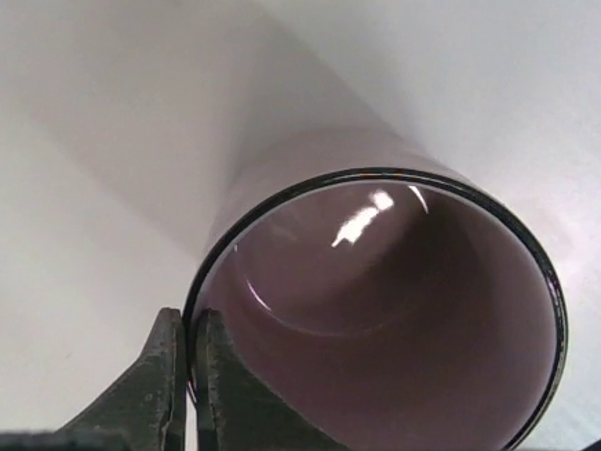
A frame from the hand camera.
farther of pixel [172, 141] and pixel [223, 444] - pixel [172, 141]
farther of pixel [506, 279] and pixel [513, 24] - pixel [513, 24]
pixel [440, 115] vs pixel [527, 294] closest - pixel [527, 294]
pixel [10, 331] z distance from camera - 10 inches
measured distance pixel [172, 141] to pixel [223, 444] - 7 inches
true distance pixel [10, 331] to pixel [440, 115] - 8 inches
